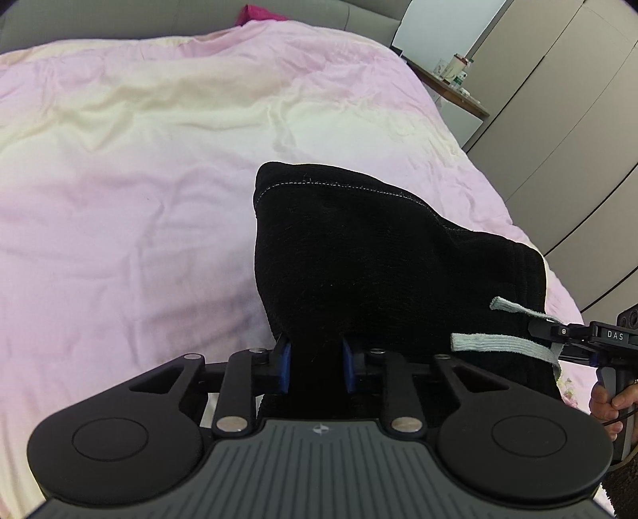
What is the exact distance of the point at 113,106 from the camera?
1.020 ft

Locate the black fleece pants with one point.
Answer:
(359, 260)

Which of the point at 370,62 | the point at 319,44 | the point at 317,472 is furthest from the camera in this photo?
the point at 370,62

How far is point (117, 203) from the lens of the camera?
0.875ft

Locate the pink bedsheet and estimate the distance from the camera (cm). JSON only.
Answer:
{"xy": [139, 179], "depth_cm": 29.3}

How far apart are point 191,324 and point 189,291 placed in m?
0.033

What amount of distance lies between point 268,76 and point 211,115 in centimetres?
15.9

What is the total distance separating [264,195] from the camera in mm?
162

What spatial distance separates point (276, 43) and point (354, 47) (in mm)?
370

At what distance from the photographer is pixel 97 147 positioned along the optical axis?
28.2 cm

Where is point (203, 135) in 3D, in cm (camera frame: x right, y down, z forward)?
(-16.8, -18.7, 37.8)

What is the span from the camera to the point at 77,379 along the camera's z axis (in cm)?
16.4

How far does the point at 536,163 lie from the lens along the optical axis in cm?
140.0

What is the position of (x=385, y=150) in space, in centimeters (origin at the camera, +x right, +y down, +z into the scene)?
(13.0, -23.0, 55.5)

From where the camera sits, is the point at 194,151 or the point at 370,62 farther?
the point at 370,62

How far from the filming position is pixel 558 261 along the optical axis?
4.541ft

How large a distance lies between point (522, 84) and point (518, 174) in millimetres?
621

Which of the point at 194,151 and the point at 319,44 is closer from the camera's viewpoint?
the point at 194,151

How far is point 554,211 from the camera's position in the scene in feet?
4.479
